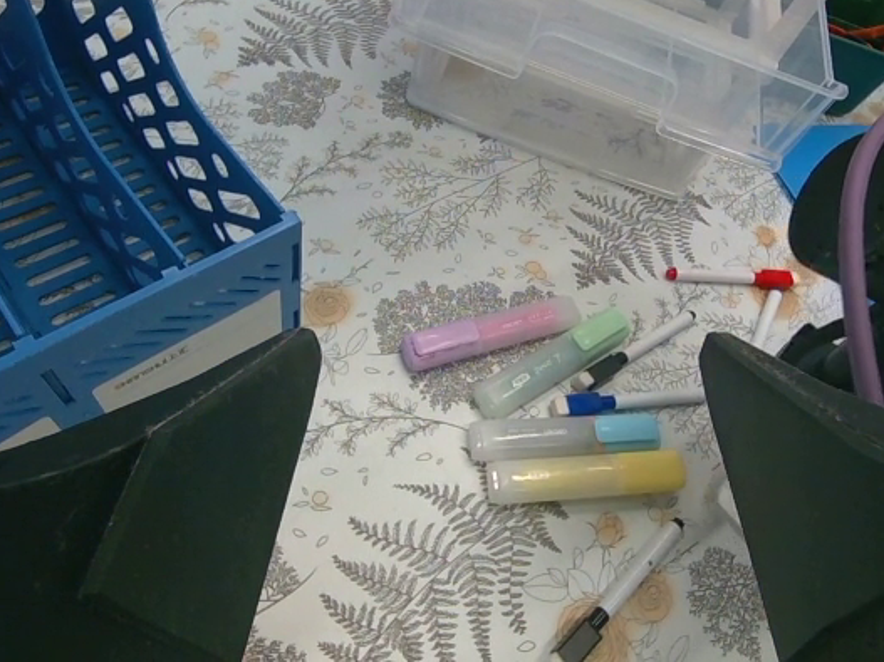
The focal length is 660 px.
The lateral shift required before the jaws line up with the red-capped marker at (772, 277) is 0.196 m right.
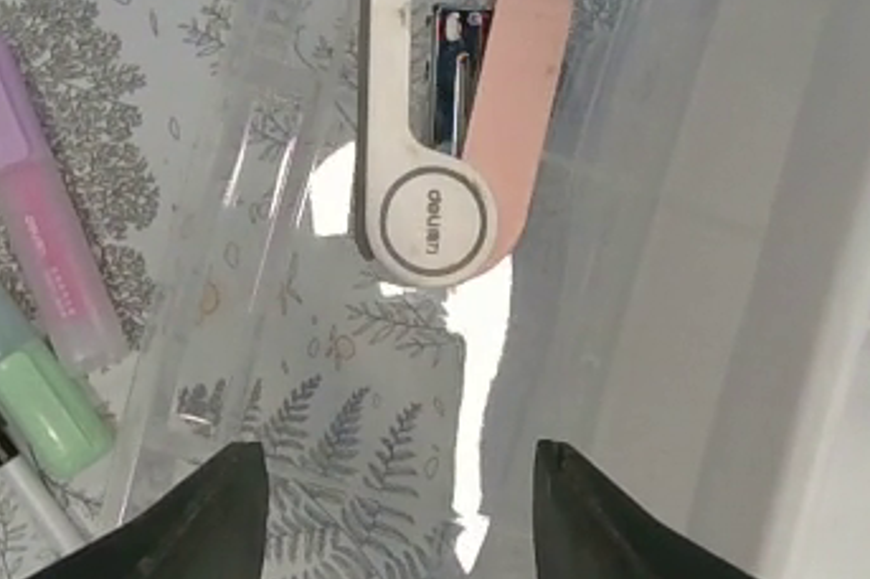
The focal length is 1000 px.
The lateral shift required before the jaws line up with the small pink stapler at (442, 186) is 0.008 m right.
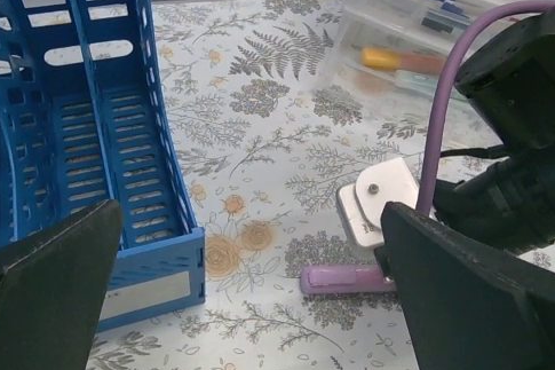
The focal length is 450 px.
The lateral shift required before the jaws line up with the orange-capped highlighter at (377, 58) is 0.145 m right.
